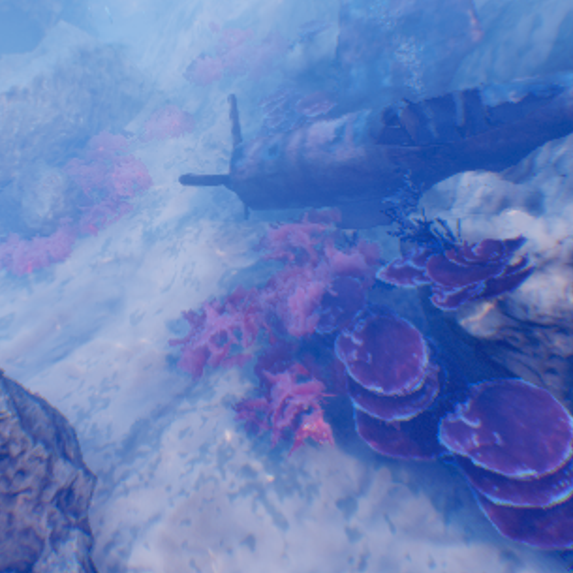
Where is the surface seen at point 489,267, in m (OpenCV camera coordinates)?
(2.02, -0.27, 6.84)

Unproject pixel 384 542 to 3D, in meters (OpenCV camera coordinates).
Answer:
(0.91, 2.58, 7.34)

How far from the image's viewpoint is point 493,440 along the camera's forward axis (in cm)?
687

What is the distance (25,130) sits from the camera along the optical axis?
13.9m

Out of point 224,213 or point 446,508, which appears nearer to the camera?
point 446,508

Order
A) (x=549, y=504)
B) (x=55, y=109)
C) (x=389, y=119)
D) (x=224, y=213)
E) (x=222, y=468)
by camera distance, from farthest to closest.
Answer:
(x=55, y=109), (x=224, y=213), (x=389, y=119), (x=222, y=468), (x=549, y=504)

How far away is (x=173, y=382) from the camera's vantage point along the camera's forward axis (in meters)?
9.44

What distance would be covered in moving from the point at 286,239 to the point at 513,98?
4.18 metres

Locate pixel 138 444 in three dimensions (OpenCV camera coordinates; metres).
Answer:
(-2.08, 2.10, 8.56)

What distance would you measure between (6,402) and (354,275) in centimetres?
537

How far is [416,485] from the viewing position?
7.63 meters

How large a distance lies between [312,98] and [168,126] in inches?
218

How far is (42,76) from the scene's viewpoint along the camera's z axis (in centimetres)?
1421

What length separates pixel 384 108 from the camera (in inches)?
357

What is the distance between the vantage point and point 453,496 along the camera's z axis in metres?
7.49

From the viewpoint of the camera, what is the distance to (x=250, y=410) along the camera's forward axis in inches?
336

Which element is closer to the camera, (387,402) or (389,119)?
(387,402)

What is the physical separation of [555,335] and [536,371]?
437 millimetres

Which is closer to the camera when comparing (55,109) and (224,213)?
(224,213)

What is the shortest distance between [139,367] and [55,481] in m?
3.03

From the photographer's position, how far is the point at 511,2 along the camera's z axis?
33.2 feet

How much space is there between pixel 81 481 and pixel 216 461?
5.60ft

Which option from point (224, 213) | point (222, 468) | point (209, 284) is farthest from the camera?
point (224, 213)
